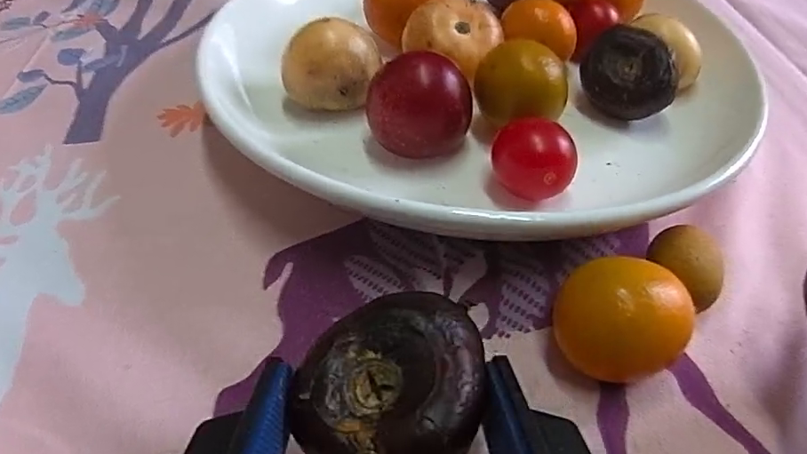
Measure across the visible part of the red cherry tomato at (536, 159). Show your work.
Real size ≈ 2.9 cm
Endpoints: (491, 159), (577, 159)
Size in the image = 577 − 491 = 86 px
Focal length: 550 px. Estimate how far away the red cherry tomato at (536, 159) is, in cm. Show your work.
Depth = focal length × real size / size in the image = 550 × 2.9 / 86 = 18.5 cm
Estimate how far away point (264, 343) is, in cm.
16.5
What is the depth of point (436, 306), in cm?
12.1
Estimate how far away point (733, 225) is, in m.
0.18
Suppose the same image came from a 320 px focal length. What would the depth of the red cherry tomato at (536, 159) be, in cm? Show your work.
Depth = focal length × real size / size in the image = 320 × 2.9 / 86 = 10.8 cm
